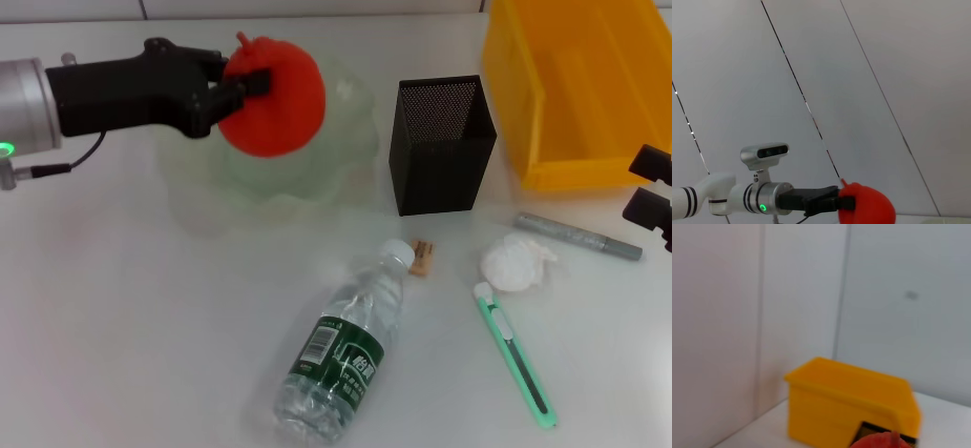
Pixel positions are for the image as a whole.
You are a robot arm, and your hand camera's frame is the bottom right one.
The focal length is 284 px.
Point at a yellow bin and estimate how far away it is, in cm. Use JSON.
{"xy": [849, 408], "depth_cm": 43.1}
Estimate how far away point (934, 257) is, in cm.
74.7
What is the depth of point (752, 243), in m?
0.453
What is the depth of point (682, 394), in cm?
38.3
